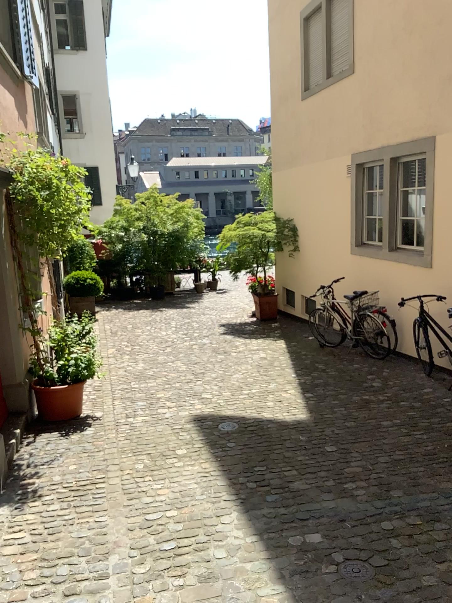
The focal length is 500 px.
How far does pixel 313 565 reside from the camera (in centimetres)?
267

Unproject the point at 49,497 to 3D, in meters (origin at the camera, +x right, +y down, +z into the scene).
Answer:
(-1.23, 1.36, 3.47)

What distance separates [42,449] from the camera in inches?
166

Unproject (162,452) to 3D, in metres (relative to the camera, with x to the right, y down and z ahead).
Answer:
(-0.52, 1.23, 4.07)

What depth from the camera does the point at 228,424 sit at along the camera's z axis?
15.2 ft

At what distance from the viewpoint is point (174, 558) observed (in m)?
2.78

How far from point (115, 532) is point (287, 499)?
1.12 meters

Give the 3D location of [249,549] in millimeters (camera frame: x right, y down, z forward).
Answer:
(127, 1402, 2834)

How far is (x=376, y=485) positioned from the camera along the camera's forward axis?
3477 millimetres

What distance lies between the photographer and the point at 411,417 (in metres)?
4.64

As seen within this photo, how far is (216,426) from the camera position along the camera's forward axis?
4.57m

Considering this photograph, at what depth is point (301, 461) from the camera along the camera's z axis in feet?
12.7

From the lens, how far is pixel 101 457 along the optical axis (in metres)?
4.03

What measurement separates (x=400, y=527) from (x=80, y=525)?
1.94m
